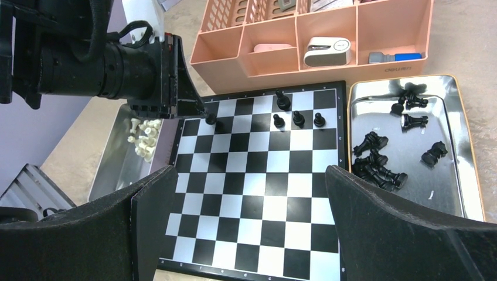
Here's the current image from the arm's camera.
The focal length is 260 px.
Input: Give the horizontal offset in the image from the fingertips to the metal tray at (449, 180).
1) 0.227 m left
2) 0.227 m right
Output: 2
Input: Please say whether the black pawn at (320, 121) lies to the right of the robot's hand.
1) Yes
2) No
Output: 1
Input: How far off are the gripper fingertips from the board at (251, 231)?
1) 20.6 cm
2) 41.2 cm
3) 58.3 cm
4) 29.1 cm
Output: 1
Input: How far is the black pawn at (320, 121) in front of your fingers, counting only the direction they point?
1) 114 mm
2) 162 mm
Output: 2
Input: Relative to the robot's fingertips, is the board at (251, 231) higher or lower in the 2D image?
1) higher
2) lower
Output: 2
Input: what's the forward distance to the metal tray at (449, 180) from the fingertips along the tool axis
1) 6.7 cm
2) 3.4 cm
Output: 1
